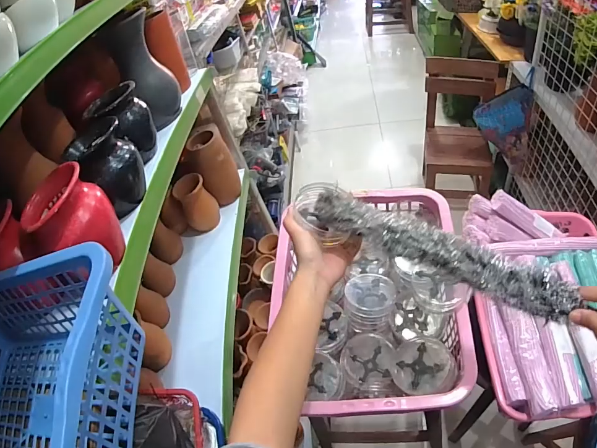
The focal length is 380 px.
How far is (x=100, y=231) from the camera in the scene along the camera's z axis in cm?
49.7

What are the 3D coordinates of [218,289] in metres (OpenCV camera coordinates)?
(-0.217, 0.170, 0.991)

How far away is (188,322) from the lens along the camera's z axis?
3.105 ft

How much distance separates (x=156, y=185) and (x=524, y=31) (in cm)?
160.3

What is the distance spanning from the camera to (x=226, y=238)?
1.101 m

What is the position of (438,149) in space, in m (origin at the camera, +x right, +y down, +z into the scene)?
(0.631, -0.354, 1.636)

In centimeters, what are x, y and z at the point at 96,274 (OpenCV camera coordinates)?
(-20.9, 4.5, 34.5)

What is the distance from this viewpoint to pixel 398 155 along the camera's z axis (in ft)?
7.042

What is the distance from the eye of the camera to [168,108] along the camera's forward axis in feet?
2.615

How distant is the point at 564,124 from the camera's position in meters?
1.033

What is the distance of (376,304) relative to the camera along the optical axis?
0.628 metres

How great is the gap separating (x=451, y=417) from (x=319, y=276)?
3.328ft

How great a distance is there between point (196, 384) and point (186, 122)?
0.598 m

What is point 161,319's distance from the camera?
0.931m

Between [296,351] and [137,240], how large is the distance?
35.3cm

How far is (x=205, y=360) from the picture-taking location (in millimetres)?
854
